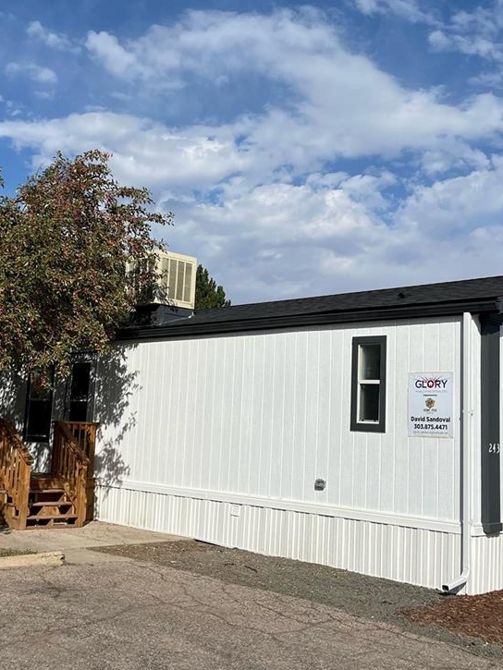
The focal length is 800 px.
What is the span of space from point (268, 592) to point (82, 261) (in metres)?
5.58

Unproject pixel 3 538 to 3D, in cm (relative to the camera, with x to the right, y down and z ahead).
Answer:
(-356, 291, 1162)

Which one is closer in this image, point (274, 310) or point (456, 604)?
point (456, 604)

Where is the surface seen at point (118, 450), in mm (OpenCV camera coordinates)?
(-2285, 1985, 13898)

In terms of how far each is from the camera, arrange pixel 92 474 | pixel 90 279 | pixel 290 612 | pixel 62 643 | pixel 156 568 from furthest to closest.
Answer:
pixel 92 474
pixel 90 279
pixel 156 568
pixel 290 612
pixel 62 643

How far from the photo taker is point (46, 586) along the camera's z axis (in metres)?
8.45

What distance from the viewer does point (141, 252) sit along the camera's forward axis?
48.1ft

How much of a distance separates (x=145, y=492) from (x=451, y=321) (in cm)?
610

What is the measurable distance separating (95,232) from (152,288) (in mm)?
2014

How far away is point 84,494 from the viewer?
13284 millimetres

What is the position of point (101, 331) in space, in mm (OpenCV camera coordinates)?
(-2194, -57, 11733)

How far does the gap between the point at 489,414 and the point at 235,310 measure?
5861 millimetres

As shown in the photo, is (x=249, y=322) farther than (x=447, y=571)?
Yes

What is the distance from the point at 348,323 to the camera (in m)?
10.6

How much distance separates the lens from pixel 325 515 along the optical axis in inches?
412

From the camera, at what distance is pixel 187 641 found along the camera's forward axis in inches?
265

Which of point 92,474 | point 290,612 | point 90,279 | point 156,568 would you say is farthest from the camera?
point 92,474

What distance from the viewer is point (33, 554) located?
989 cm

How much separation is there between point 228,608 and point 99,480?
6683 mm

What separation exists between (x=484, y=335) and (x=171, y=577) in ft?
15.1

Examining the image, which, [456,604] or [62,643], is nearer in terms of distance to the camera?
[62,643]

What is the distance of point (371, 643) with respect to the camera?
7.06 metres

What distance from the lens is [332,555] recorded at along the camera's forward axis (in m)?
10.3
